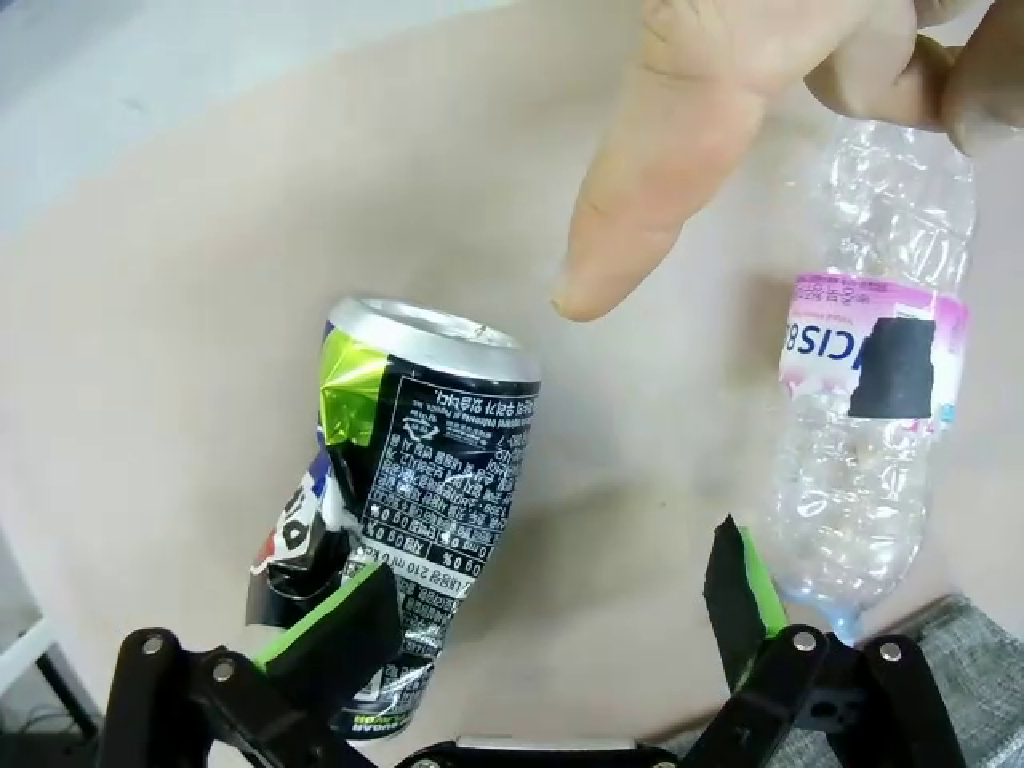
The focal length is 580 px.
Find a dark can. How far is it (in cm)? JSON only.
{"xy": [428, 391], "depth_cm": 11.7}
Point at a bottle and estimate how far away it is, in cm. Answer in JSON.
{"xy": [872, 348], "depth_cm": 12.5}
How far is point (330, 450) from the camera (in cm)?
12.3
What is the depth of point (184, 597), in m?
0.169
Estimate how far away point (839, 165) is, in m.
0.140
